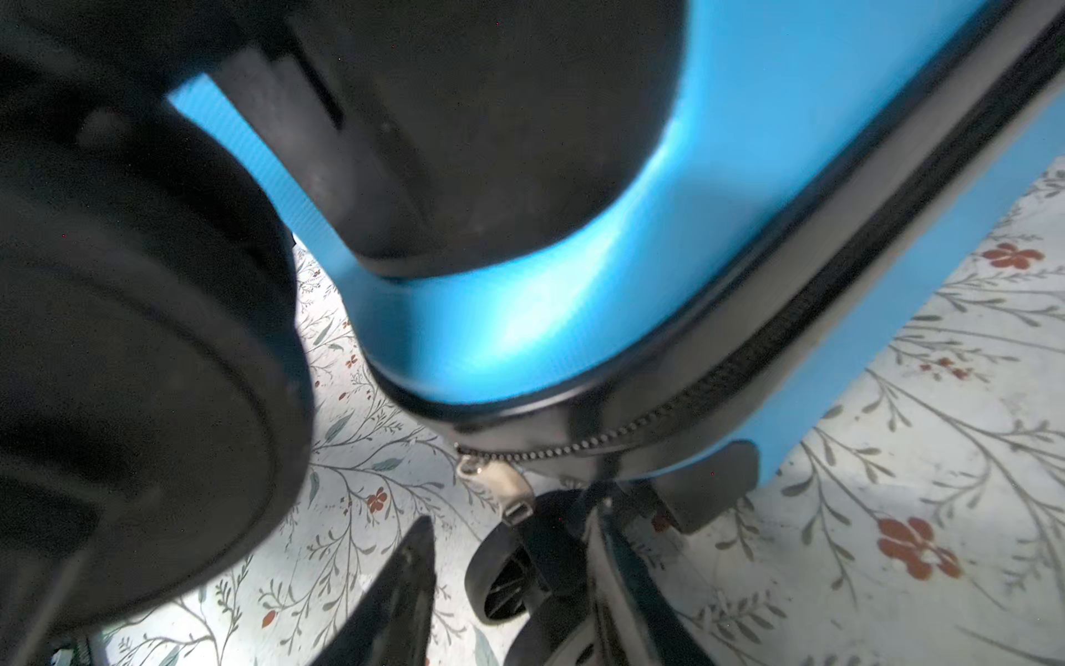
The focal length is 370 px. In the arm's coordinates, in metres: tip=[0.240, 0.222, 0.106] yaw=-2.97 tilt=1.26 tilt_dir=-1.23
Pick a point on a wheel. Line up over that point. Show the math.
Wheel: at (556, 639)
Where the gripper would land: (559, 568)
Gap right in the picture ≈ -0.003 m
Gap up in the picture ≈ -0.016 m
Picture right, in the arm's axes = (cos(yaw), sin(yaw)) = (cos(-2.97), sin(-2.97)) = (-0.985, -0.171)
Picture up, in the arm's axes = (-sin(yaw), cos(yaw)) = (0.171, -0.985)
Move = gap right · picture right + gap up · picture up = -0.003 · (-0.985, -0.171) + (-0.016) · (0.171, -0.985) = (0.000, 0.016) m
Target = tip + move = (0.240, 0.222) + (0.000, 0.016) = (0.240, 0.238) m
Length of the move = √(0.000² + 0.016²) = 0.016 m
Lined up before moving (within 0.02 m)? 0.016 < 0.02, so yes
